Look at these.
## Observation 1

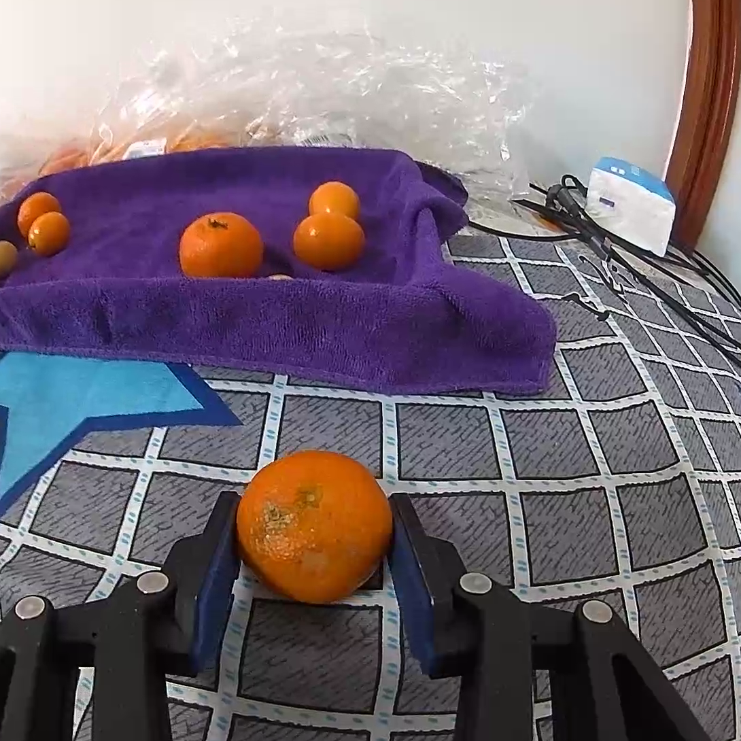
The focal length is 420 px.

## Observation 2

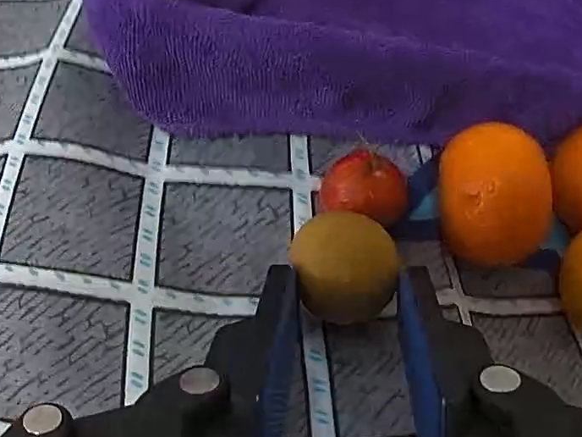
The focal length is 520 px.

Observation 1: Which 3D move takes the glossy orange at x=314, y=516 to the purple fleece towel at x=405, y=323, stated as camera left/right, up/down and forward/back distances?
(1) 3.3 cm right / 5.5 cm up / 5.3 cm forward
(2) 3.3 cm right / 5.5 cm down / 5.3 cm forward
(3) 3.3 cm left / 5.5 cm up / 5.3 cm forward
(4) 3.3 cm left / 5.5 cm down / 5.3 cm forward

1

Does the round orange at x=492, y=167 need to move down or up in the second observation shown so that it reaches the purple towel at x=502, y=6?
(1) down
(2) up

2

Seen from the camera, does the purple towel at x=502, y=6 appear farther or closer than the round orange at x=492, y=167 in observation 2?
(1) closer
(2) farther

2

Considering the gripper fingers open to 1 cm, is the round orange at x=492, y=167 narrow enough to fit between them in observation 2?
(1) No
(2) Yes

1

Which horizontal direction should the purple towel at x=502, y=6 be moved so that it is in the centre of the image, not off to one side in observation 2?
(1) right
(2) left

2

